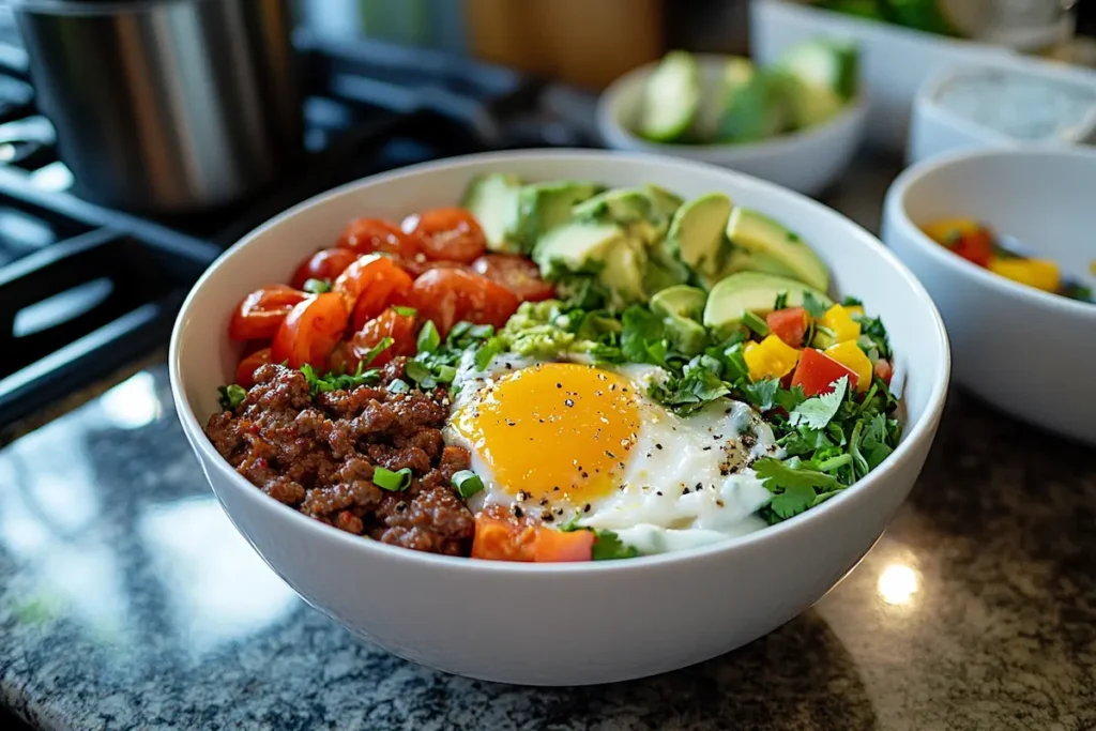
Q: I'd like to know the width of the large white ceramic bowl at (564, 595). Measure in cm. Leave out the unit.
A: 18.7
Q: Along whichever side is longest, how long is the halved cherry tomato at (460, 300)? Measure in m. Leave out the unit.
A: 0.037
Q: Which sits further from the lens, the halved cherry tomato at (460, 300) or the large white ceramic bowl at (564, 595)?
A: halved cherry tomato
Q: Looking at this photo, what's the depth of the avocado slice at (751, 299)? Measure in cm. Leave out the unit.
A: 51.0
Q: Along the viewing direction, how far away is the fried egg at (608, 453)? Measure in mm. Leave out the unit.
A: 463
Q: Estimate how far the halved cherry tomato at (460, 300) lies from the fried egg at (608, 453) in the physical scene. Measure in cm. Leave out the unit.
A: 8.7
